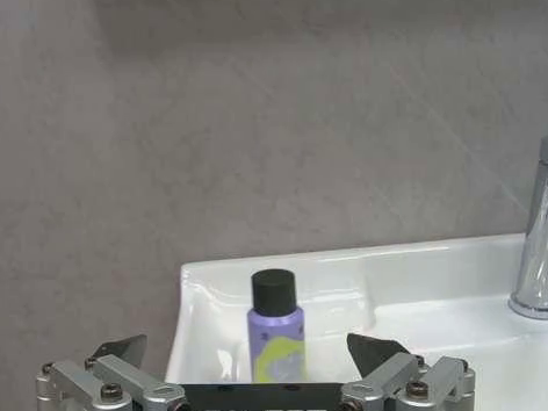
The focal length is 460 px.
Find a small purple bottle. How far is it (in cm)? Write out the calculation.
Pixel: (275, 317)
Endpoints: (249, 327), (303, 325)
Span in the image = √((303 − 249)² + (327 − 325)²) = 54 px
Real span ≈ 4.2 cm
Depth = focal length × real span ÷ span in the image = 460 × 4.2 ÷ 54 = 35.8 cm
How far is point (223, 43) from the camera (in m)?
0.486
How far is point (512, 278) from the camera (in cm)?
53.5
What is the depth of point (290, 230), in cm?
54.8
